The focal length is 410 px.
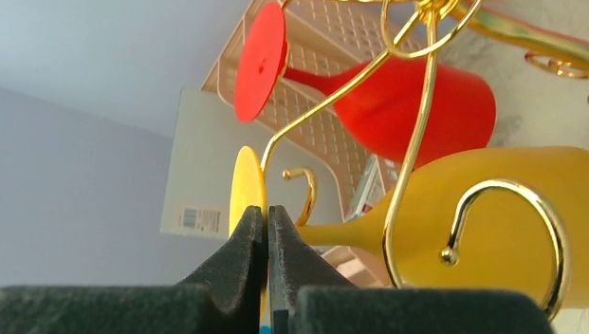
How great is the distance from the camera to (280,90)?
62.0cm

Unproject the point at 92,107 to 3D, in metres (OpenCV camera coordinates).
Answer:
(-0.417, -0.122, 0.824)

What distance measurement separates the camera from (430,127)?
27.5 centimetres

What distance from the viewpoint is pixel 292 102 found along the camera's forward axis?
2.031 ft

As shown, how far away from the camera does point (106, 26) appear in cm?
61.2

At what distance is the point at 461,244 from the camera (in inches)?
6.82

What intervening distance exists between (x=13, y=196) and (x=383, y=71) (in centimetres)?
73.5

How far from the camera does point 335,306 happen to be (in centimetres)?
3.3

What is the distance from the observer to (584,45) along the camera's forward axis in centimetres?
17.6

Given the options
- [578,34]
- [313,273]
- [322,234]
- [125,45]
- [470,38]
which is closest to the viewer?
[313,273]

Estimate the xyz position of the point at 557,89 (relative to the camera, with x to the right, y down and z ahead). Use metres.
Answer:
(0.276, -0.081, 0.448)

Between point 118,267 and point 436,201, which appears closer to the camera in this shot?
point 436,201

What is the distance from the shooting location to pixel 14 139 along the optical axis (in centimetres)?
75.4

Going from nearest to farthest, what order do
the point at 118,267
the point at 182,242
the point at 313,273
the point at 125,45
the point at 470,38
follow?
the point at 313,273, the point at 470,38, the point at 125,45, the point at 118,267, the point at 182,242

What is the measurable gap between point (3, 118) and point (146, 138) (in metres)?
0.273

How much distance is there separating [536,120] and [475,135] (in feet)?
0.732

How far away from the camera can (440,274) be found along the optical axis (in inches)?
6.77

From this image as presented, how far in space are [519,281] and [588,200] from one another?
0.050 m

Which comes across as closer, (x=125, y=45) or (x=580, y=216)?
(x=580, y=216)

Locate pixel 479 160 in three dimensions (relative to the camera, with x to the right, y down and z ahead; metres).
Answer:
(0.082, -0.003, 0.189)

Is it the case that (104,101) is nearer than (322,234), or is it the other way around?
(322,234)

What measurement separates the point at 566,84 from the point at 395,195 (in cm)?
37.0

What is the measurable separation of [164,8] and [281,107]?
219 mm
